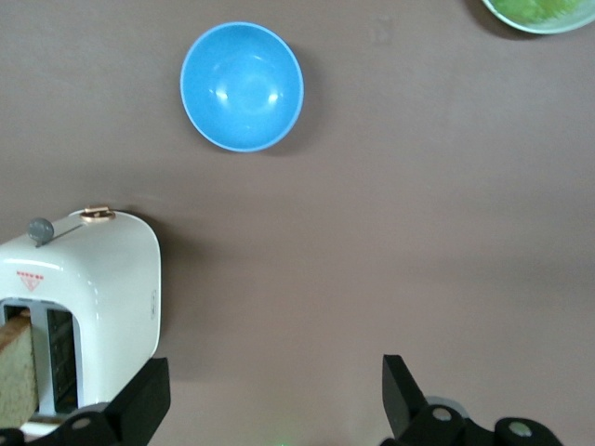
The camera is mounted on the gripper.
Point (493, 172) has a depth from the camera of 47.0 centimeters.
The estimated depth of point (540, 44) from the camera is 42.6 centimeters.
Seen from the camera, point (57, 233) lies at a depth of 38.7 centimeters.
